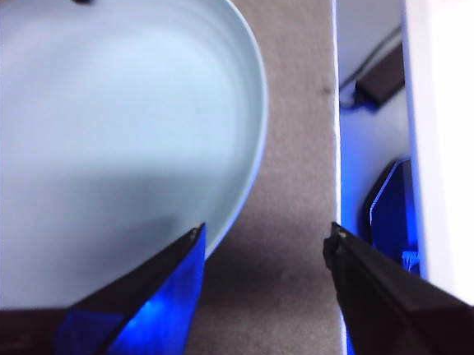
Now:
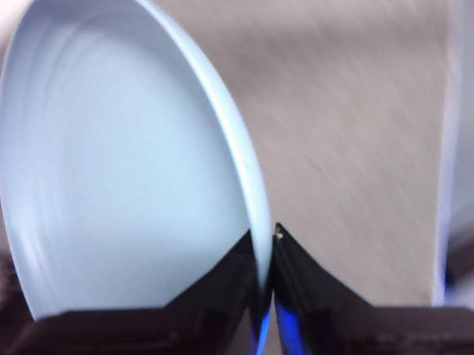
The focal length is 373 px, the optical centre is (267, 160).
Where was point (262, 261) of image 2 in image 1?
moved
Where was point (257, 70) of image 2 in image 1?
out of view
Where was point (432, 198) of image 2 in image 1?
out of view
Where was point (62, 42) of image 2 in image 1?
out of view
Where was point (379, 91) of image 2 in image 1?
out of view
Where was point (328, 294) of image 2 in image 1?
on the gripper
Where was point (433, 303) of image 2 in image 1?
[332, 101]
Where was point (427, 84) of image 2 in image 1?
out of view
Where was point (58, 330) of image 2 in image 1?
on the gripper
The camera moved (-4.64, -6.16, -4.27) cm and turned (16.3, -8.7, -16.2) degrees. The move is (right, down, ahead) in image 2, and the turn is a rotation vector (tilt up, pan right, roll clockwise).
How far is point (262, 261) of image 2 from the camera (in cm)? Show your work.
Same point in image 1: it moved, so can't triangulate
Estimated depth: about 10.6 cm
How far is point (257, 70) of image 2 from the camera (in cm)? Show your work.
Same point in image 1: out of view, so can't triangulate
Estimated depth: about 50.3 cm
